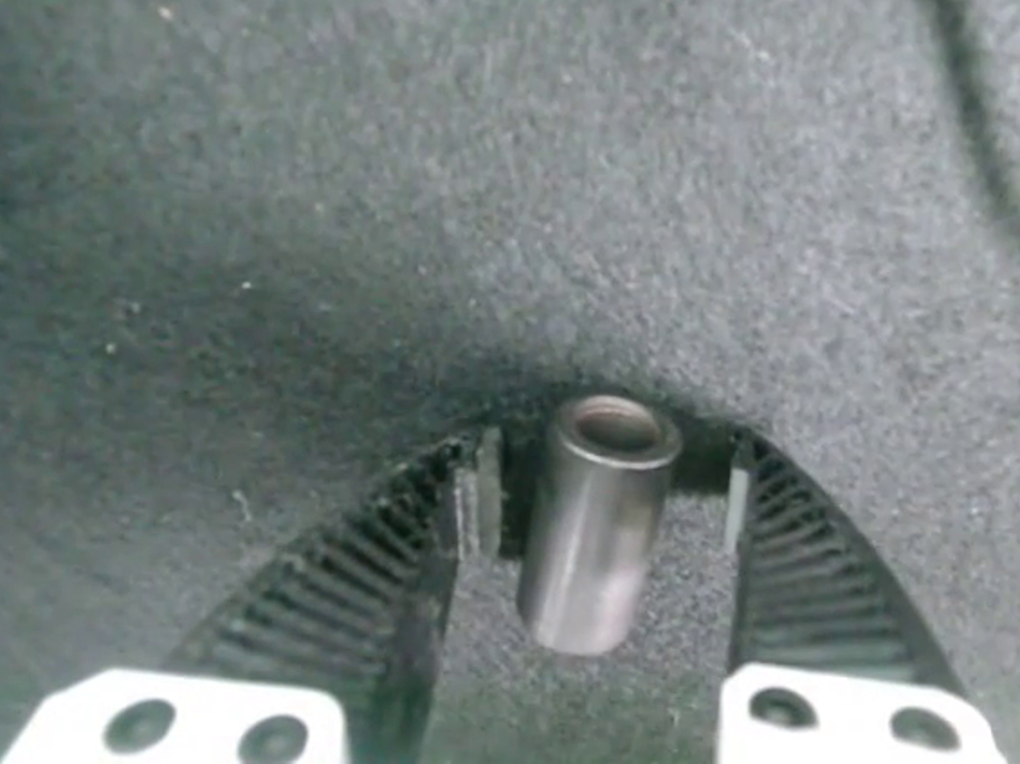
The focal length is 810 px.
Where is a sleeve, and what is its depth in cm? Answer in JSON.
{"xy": [597, 530], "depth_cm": 12.4}
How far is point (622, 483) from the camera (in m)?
0.119
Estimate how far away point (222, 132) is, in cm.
11.6
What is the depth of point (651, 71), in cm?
11.1
